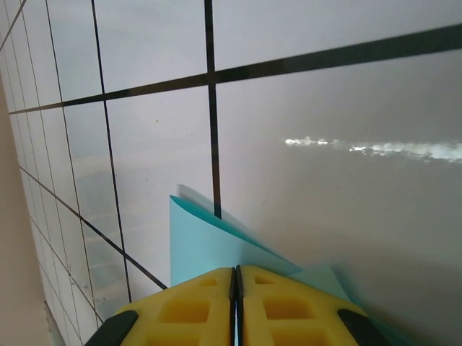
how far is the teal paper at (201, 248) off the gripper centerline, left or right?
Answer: left: 14 millimeters
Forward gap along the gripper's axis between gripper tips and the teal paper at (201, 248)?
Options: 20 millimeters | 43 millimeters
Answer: 20 millimeters
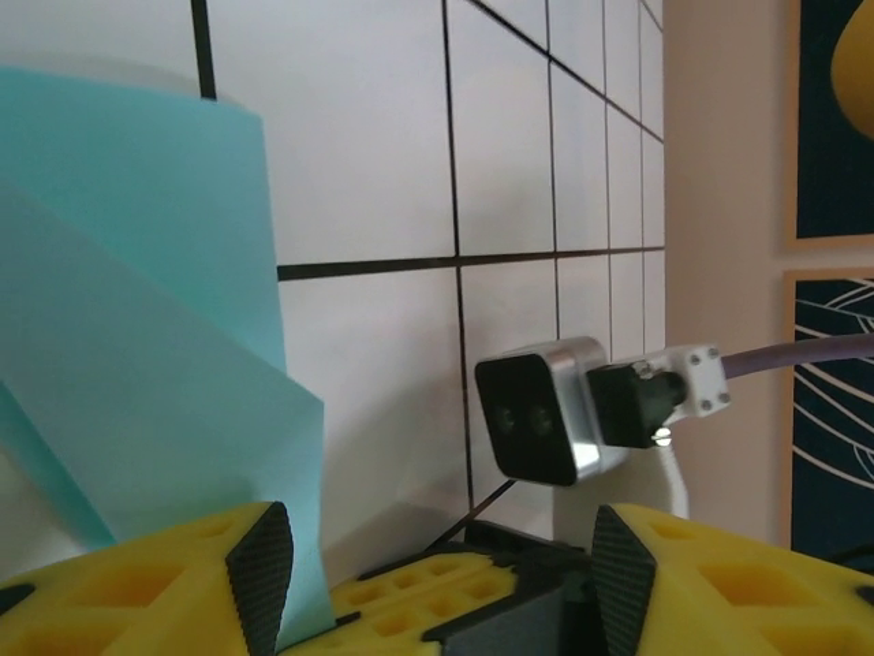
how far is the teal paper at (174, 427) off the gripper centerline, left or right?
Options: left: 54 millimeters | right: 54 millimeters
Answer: left: 54 millimeters
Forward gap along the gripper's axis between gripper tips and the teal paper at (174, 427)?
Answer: 19 millimeters
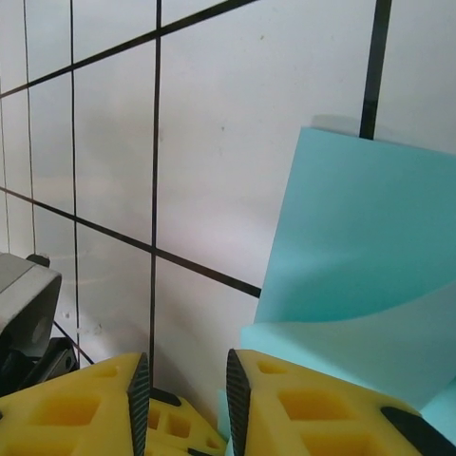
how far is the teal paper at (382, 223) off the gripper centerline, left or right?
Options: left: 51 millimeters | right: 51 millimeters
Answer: right: 51 millimeters
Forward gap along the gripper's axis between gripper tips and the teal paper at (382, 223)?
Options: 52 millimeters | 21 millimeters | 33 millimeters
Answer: 21 millimeters
